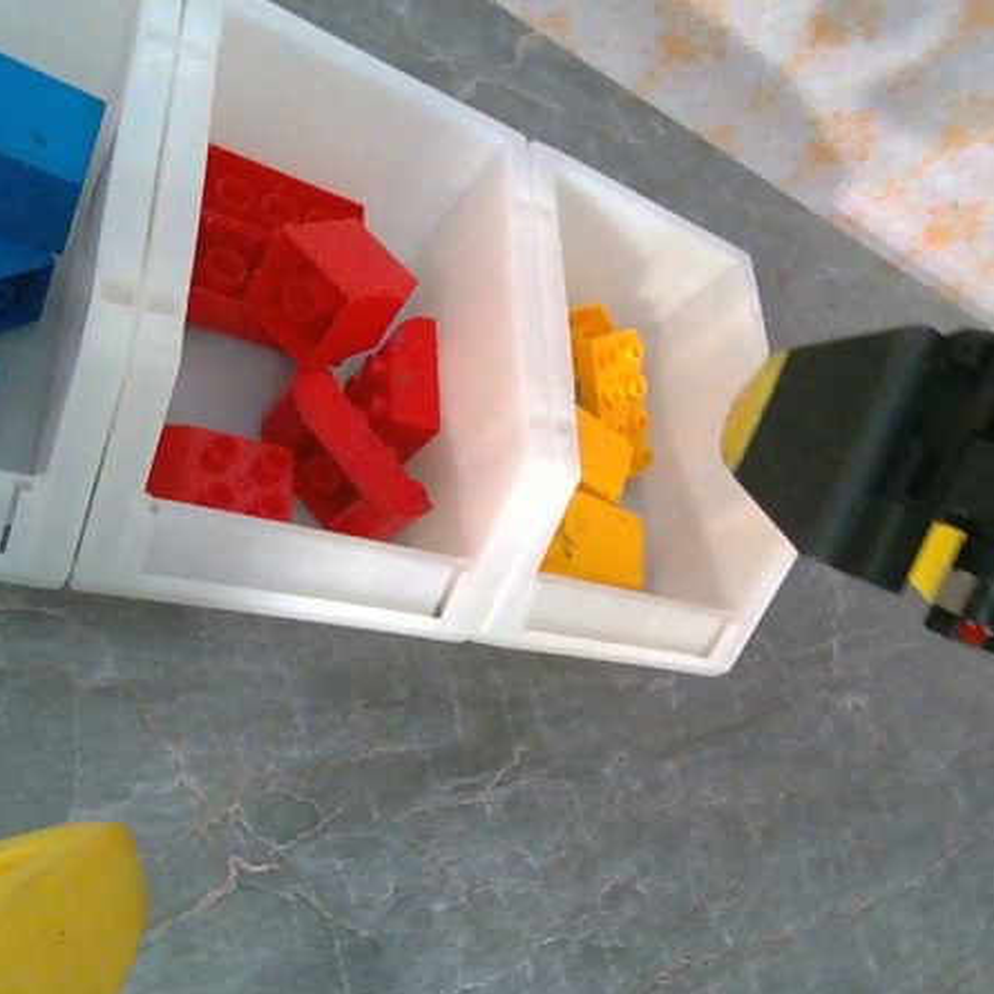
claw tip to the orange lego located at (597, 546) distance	0.24 m
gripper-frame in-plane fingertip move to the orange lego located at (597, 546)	right: 0.01 m / down: 0.08 m
